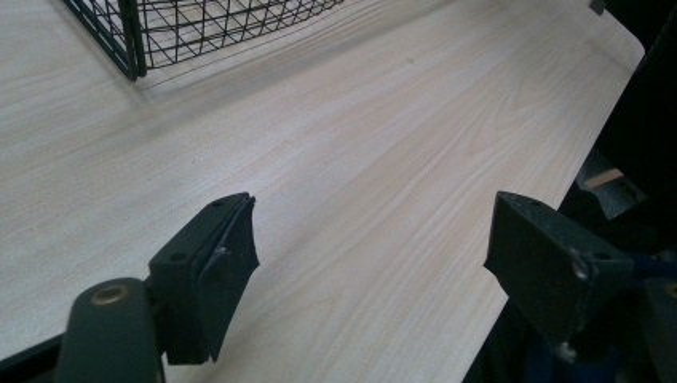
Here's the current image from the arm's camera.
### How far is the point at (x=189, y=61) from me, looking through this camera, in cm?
18.6 centimeters.

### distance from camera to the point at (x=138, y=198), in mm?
147 millimeters.

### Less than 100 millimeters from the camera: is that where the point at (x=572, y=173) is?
No.

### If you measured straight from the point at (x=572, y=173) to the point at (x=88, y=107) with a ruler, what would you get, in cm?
31.9 centimeters.

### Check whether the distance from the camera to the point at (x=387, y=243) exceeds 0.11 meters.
Yes.

